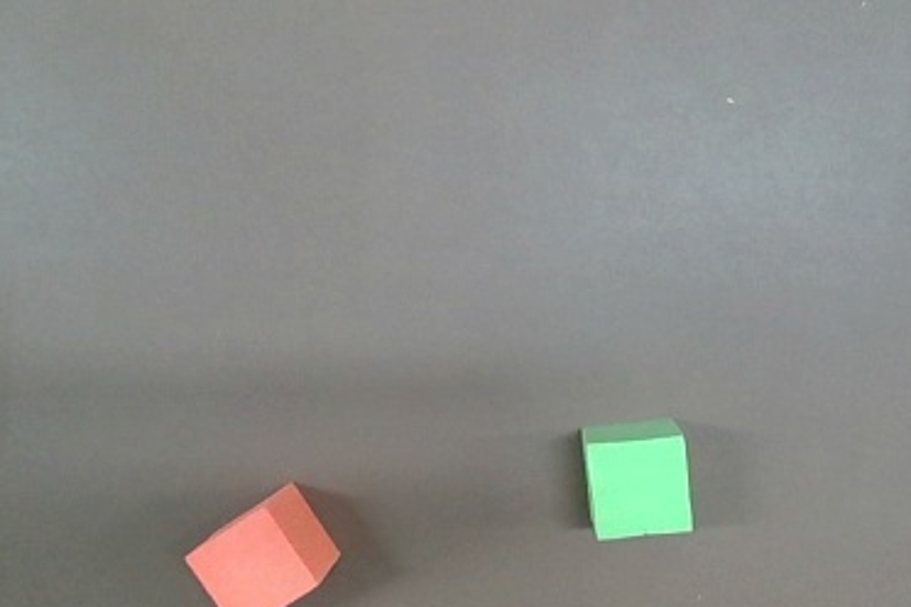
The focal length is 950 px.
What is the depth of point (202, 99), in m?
0.599
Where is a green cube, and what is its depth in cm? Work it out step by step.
Position in the image: (635, 463)
Edge pixels: (589, 484), (687, 474)
Apparent span = sqrt((687 - 589)^2 + (484 - 474)^2) = 99 px
Actual span ≈ 5.8 cm
Distance from the camera = focal length * actual span / apparent span = 950 * 5.8 / 99 = 55.7 cm
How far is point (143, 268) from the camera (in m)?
0.611
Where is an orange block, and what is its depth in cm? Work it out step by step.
Position in the image: (277, 554)
Edge pixels: (212, 596), (320, 524)
Apparent span = sqrt((320 - 212)^2 + (596 - 524)^2) = 130 px
Actual span ≈ 7.7 cm
Distance from the camera = focal length * actual span / apparent span = 950 * 7.7 / 130 = 56.3 cm
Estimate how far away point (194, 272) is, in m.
0.612
